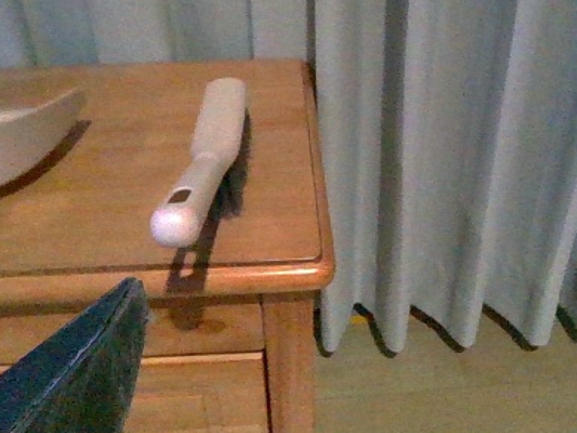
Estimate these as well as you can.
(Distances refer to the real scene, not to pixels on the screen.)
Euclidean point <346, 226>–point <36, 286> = 56.5 centimeters
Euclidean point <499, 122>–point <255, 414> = 49.5 centimeters
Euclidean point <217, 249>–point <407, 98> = 41.0 centimeters
